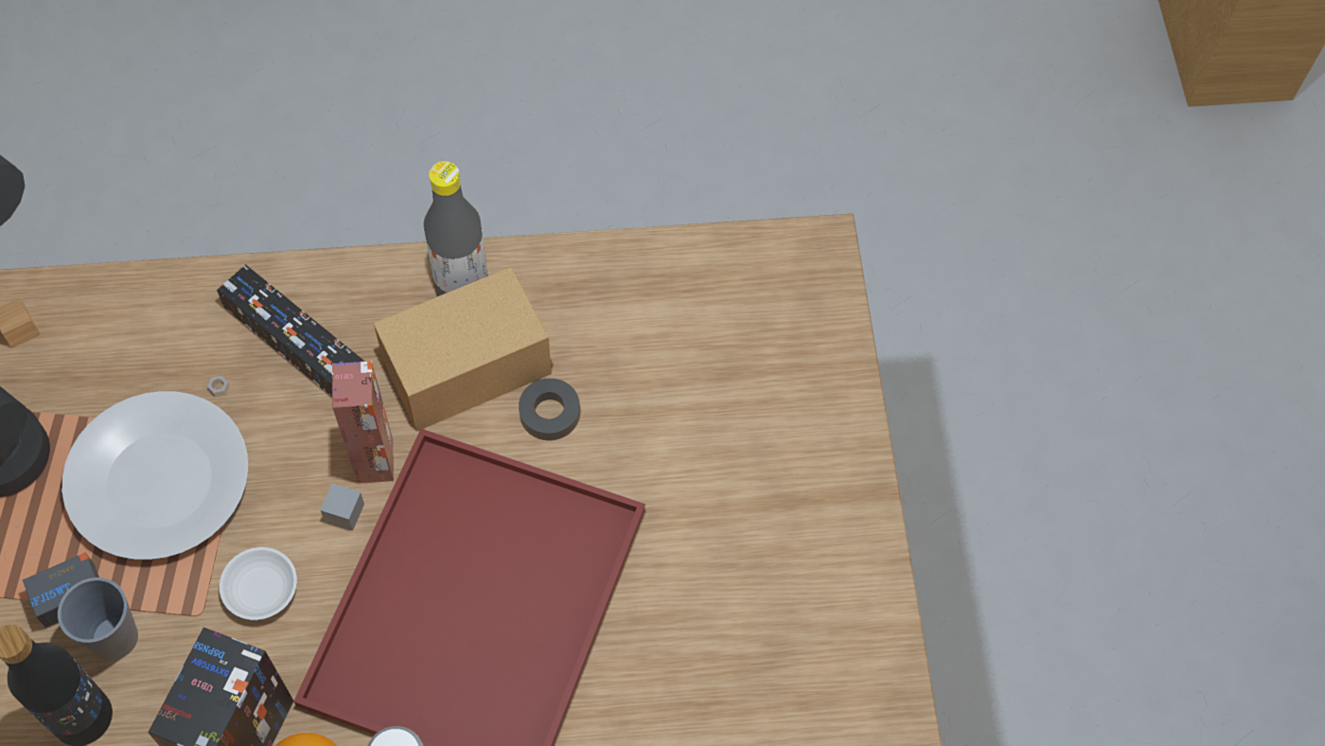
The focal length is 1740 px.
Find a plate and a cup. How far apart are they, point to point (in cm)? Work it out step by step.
Plate: at (154, 475), depth ≈ 183.0 cm
Cup: at (98, 617), depth ≈ 174.8 cm
Offset in the image plane ≈ 14.2 cm
Depth offset = 183.0 - 174.8 = 8.2 cm
Total distance = √(offset in the image plane² + depth offset²) = √(14.2² + 8.2²) = 16.4 cm
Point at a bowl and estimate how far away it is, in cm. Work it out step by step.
Position in the image: (257, 583)
Edge pixels: (220, 583), (295, 583)
Size in pixels = 295 - 220 = 75 px
Actual size ≈ 7.6 cm
Depth = focal length · actual size / size in pixels = 1740 · 7.6 / 75 = 176.3 cm
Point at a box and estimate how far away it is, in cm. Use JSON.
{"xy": [56, 586], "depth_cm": 173.9}
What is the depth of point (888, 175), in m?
3.074
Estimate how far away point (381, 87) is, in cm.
313.8
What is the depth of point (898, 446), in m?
2.832
